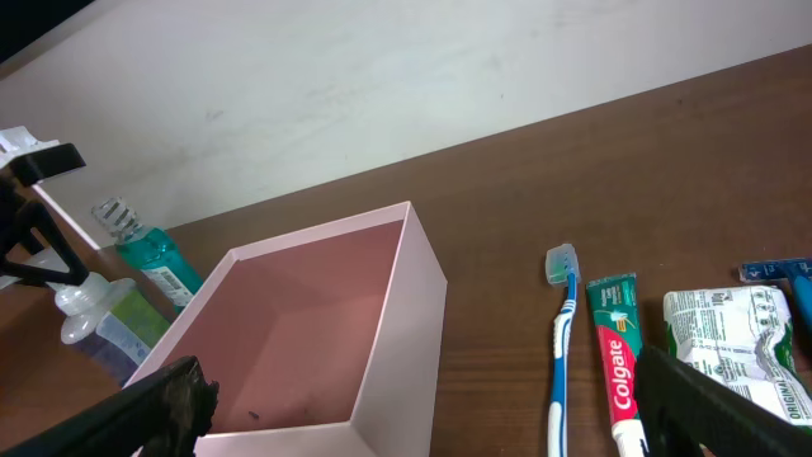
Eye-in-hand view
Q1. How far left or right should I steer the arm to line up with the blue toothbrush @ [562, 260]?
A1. Right 126 millimeters

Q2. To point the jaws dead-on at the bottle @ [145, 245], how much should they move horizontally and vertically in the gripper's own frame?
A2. Left 265 millimeters / down 120 millimeters

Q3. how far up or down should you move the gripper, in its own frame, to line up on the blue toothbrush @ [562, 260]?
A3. Down 89 millimeters

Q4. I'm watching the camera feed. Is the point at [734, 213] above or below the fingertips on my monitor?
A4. Above

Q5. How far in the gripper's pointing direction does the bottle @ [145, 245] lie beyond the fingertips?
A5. ~299 millimeters

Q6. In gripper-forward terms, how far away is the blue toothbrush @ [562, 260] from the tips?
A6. ~216 millimeters

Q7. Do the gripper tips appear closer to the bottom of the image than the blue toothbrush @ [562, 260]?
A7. Yes

